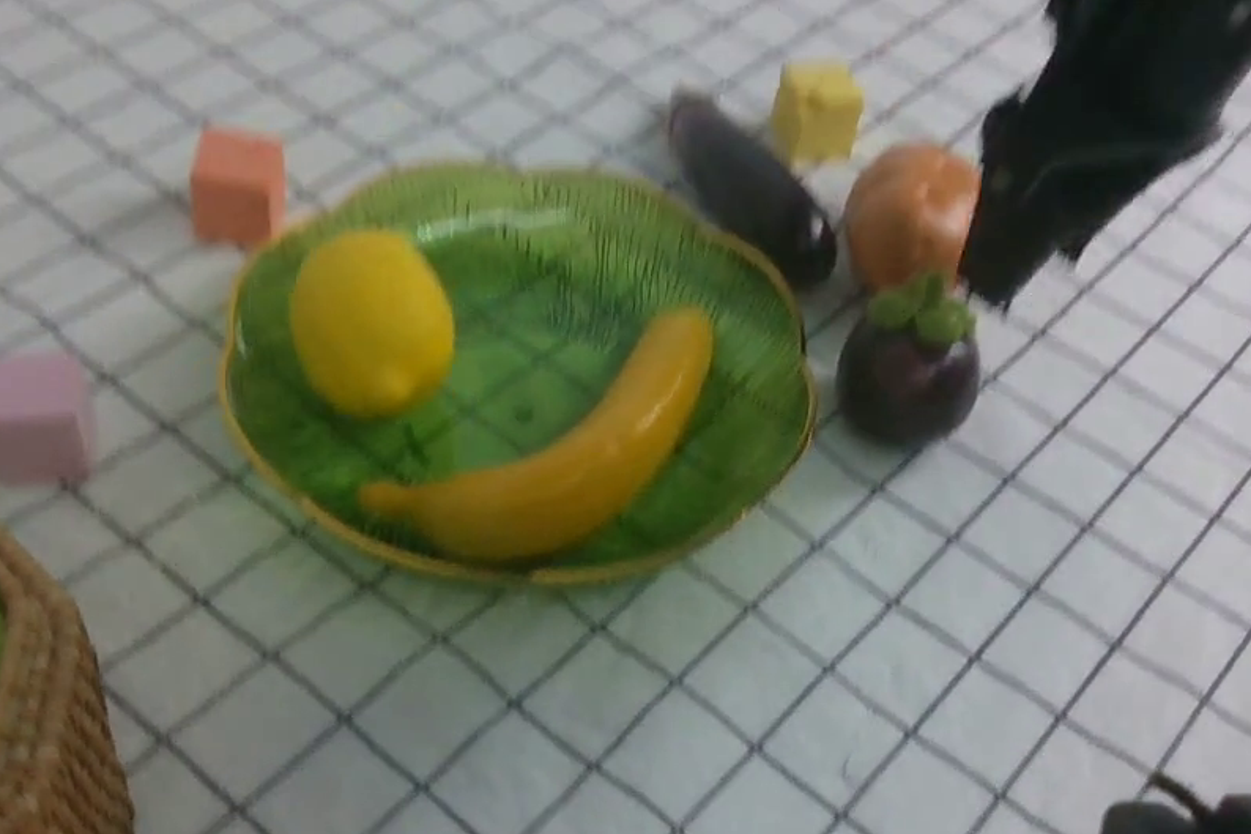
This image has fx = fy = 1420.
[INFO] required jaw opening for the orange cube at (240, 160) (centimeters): 4.2
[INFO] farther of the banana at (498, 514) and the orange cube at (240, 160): orange cube
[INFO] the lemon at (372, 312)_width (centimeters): 6.5
